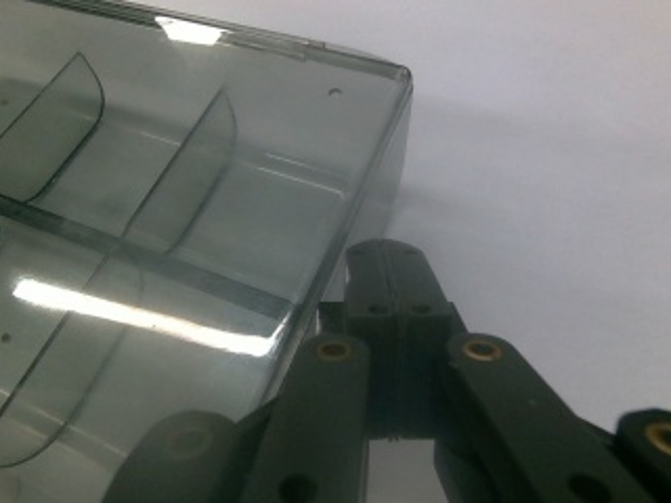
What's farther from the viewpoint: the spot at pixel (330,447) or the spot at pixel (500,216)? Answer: The spot at pixel (500,216).
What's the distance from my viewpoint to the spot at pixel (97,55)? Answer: 19 cm.
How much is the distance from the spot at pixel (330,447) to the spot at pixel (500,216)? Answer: 11 cm.
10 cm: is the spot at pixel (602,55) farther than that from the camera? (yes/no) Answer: Yes.
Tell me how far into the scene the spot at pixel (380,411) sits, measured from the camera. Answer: 8 cm.
